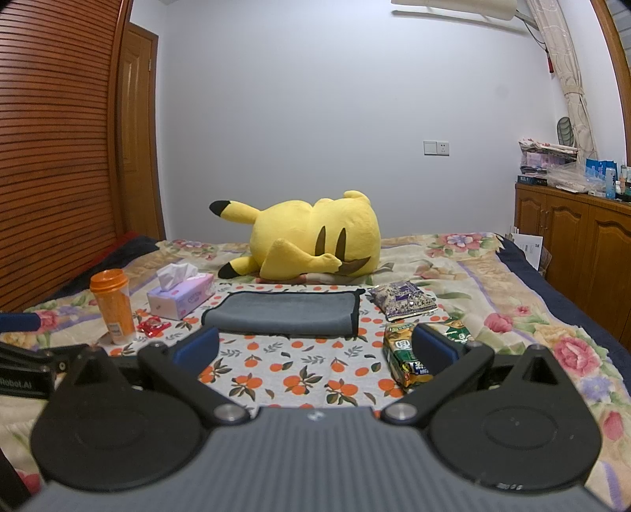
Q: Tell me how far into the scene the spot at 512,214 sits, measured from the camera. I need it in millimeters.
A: ~1683 millimeters
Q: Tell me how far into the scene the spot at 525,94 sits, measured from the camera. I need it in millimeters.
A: ~1409 millimeters
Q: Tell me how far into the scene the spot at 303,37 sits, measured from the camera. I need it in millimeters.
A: ~1556 millimeters
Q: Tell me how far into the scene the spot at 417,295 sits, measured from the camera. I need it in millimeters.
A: ~590 millimeters
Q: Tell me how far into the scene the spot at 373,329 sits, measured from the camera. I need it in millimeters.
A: ~522 millimeters
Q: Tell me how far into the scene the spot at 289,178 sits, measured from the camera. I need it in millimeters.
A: ~1856 millimeters
